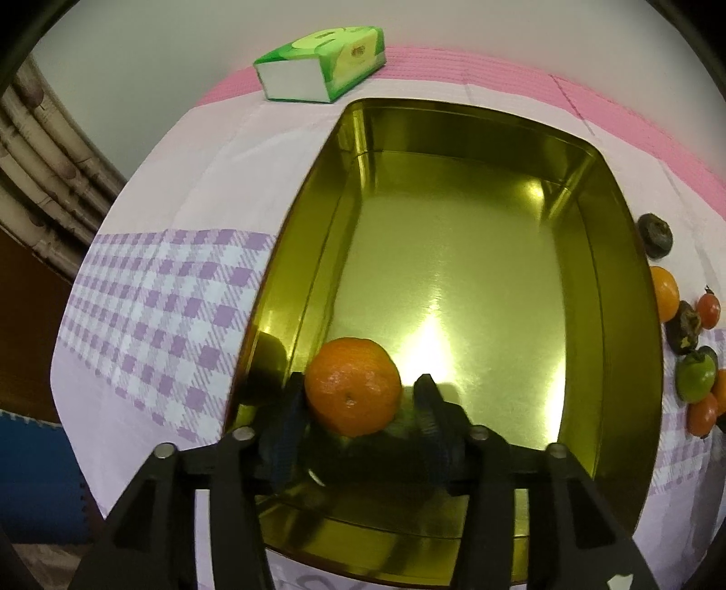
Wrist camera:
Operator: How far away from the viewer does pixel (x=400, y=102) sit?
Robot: Approximately 0.142 m.
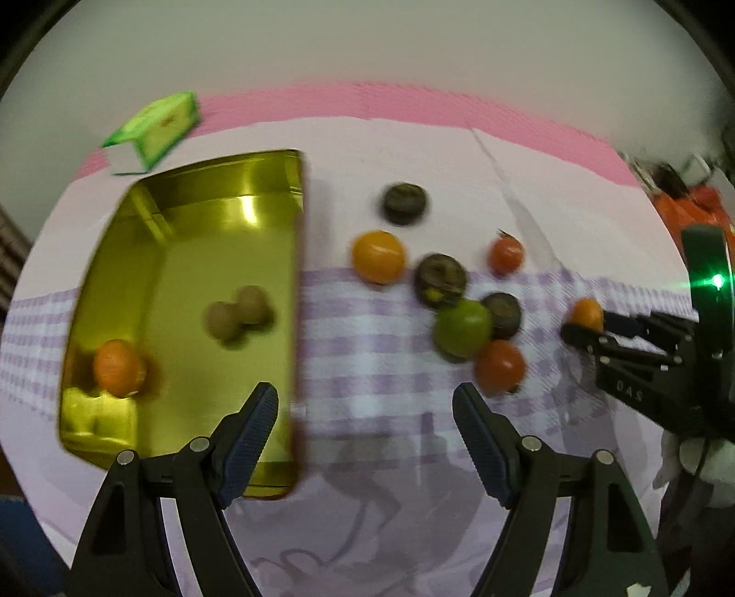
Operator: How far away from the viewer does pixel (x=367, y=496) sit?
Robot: Approximately 0.143 m.
